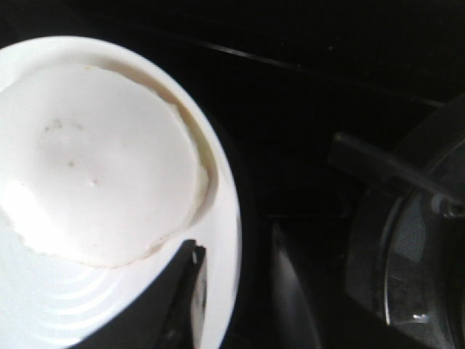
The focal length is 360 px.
Teleop check — nudging the hand 30 mm forward, would it still be short of the egg? (Y/N)

Y.

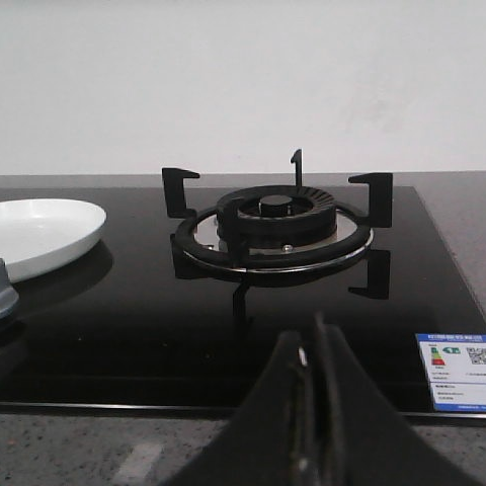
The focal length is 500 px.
Teleop check — nudging the hand 810 mm forward, would it still be short of the plate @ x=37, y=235? (Y/N)

N.

